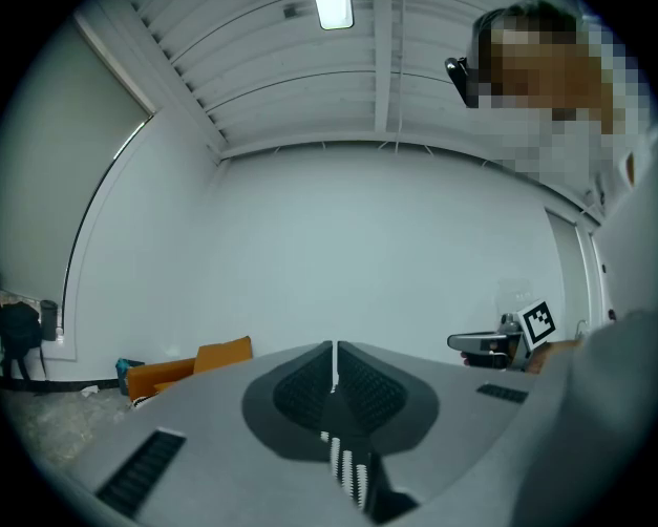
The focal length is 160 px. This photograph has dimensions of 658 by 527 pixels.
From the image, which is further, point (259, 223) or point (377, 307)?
point (259, 223)

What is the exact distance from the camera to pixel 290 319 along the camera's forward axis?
1.04m

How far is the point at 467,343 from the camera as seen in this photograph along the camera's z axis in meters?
0.20

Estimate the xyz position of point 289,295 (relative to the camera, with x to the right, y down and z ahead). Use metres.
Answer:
(-0.283, 0.227, 1.091)

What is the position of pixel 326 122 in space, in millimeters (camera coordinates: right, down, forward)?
(-28, -1471, 1326)

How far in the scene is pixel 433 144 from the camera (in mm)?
1159

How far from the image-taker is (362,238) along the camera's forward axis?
3.688ft

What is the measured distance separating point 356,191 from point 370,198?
14.6cm

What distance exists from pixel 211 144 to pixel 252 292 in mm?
1925

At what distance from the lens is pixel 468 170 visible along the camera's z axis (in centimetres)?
115.8

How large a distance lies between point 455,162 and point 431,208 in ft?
2.60

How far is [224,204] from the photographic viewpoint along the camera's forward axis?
1518 mm

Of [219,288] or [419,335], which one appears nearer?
[419,335]

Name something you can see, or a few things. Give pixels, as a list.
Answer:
- orange cushion (221, 356)

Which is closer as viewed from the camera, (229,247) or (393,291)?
(393,291)

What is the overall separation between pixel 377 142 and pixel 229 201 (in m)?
1.73

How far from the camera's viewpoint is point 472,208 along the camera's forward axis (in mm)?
1041

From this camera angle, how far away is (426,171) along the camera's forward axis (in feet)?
3.99
